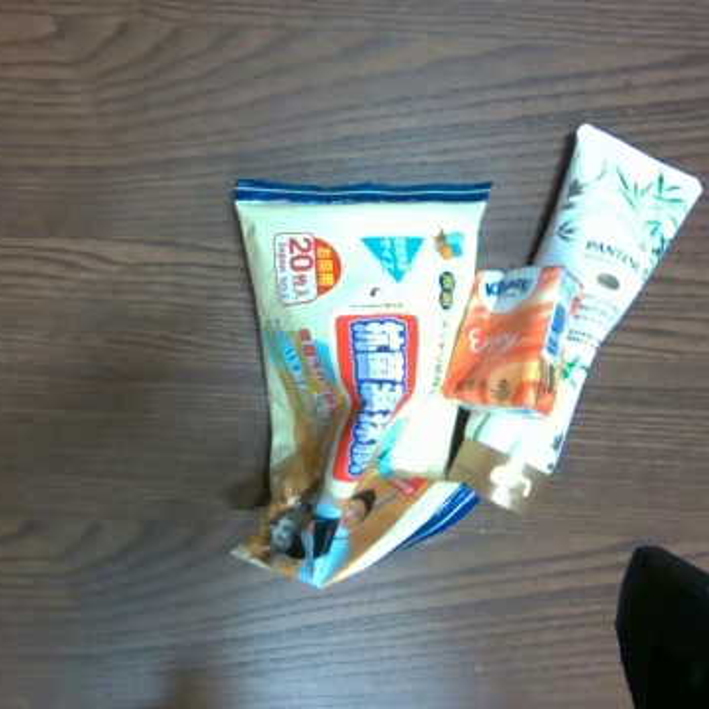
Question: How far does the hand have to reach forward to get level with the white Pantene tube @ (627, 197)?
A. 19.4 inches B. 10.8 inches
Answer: B

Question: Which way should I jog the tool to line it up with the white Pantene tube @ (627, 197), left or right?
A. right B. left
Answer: A

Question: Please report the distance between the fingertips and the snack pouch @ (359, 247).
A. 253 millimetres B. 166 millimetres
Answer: A

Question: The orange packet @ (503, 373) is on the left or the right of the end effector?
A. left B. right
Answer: B

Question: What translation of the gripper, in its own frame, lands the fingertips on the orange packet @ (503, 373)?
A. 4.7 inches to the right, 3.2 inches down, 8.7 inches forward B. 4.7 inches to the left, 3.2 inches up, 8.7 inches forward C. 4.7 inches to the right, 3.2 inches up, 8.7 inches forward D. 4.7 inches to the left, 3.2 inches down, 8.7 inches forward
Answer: A

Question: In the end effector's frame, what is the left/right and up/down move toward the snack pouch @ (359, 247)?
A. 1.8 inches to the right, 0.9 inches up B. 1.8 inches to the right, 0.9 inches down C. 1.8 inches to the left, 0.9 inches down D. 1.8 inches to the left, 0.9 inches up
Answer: B

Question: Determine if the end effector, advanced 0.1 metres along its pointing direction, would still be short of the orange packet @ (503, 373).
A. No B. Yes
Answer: B

